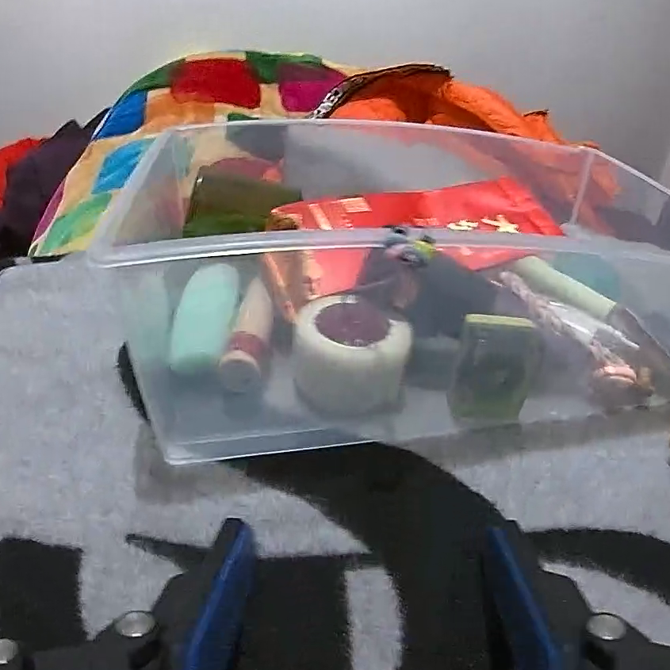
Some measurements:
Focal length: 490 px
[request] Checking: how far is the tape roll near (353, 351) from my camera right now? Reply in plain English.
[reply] From where the picture was taken, the tape roll near (353, 351) is about 125 millimeters away.
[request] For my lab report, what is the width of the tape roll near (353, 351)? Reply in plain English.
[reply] Edge to edge, the tape roll near (353, 351) spans 31 millimeters.
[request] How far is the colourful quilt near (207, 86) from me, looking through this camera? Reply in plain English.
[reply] From the lens, the colourful quilt near (207, 86) is about 620 millimeters away.
